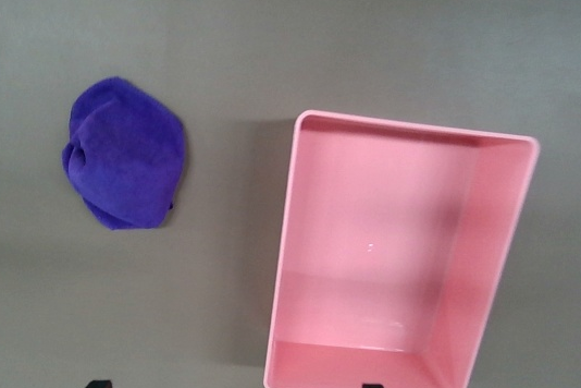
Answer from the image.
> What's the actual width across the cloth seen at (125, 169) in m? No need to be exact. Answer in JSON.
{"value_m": 0.13}
